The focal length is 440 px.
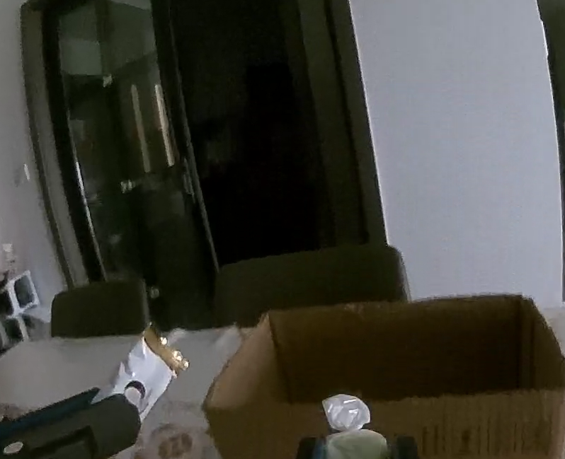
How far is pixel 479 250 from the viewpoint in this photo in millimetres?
1323

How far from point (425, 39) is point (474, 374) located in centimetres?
119.1

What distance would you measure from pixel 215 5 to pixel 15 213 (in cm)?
142.5

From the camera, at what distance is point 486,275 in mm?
1330

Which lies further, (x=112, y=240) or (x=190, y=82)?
(x=112, y=240)

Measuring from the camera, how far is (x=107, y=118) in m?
1.841

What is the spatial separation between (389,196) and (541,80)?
632mm

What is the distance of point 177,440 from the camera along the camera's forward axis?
18.60 inches

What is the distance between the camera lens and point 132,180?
1.866 m

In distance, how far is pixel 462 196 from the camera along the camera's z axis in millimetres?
1306

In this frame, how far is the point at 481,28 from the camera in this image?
3.832 feet

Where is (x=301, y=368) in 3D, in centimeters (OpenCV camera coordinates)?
(1.6, 12.7, 38.7)

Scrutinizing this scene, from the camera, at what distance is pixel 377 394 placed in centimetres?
36.9

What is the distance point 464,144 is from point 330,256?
755 millimetres

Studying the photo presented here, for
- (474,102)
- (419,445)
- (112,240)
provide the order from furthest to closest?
1. (112,240)
2. (474,102)
3. (419,445)

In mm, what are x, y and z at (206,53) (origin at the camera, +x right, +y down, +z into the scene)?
(-321, -717, 1645)

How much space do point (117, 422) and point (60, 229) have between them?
210.1 cm

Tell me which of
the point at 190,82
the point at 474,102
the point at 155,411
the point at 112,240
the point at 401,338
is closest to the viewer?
the point at 401,338

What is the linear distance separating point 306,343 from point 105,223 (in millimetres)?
1820

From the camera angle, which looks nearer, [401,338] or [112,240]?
[401,338]

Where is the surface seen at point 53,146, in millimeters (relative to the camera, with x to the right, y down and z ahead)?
(-1130, -461, 1928)

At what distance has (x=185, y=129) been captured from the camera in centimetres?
170.9
